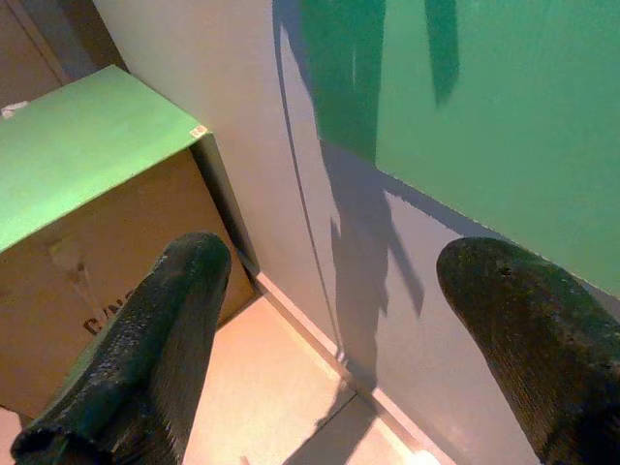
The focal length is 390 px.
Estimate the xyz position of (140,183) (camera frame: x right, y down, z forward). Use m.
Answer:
(-0.269, -0.071, 0.624)

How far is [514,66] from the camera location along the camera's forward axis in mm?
165

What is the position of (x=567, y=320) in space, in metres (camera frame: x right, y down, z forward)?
(0.043, 0.015, 0.065)

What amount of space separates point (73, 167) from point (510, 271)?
742 mm

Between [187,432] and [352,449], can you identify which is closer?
[187,432]

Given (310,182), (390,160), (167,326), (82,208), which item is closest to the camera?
(167,326)

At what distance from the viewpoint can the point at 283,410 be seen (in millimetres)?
843

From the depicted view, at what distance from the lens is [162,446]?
0.063 metres

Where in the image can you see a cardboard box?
(87,243)

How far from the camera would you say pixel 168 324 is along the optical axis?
6.5cm

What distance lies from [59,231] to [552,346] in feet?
2.191

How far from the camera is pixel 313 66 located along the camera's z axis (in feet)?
0.945

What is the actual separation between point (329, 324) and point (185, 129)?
409 millimetres

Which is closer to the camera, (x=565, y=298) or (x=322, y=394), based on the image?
(x=565, y=298)

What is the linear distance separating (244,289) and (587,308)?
35.21 inches

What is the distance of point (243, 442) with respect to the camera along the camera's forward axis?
814 millimetres

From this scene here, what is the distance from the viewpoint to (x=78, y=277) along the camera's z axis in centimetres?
66.0

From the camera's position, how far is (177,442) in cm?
6.7
